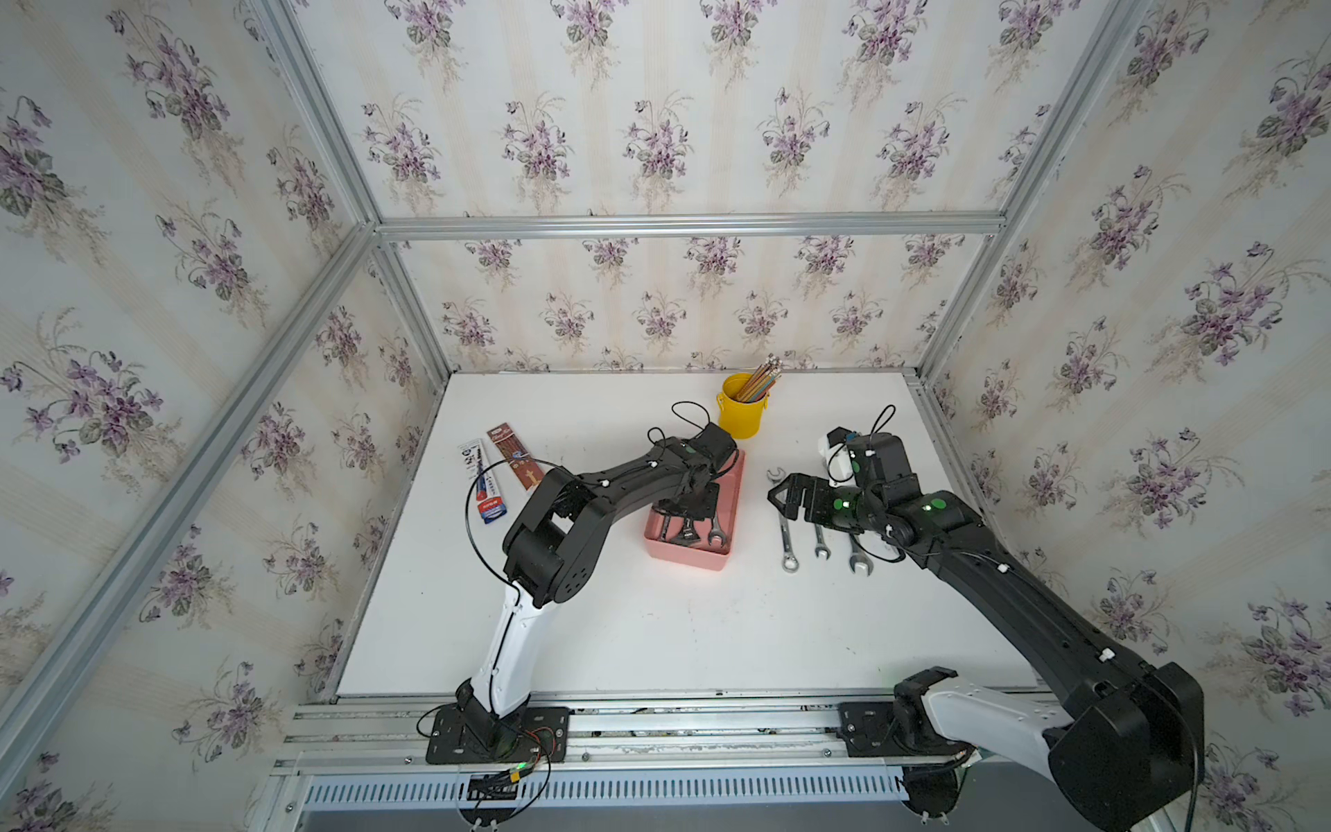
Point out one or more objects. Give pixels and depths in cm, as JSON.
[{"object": "bundle of pencils", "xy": [766, 371], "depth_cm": 101.0}, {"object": "aluminium mounting rail", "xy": [319, 736], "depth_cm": 75.9}]
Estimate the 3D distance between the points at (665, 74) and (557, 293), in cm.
47.1
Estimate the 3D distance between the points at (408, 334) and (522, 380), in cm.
26.5
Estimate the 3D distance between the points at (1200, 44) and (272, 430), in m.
1.358
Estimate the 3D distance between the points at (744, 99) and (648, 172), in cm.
19.9
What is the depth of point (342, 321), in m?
0.898
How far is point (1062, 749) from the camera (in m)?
0.433
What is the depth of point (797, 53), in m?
0.790
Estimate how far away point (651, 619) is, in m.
0.863
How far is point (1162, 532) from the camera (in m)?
0.705
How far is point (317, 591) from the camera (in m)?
0.826
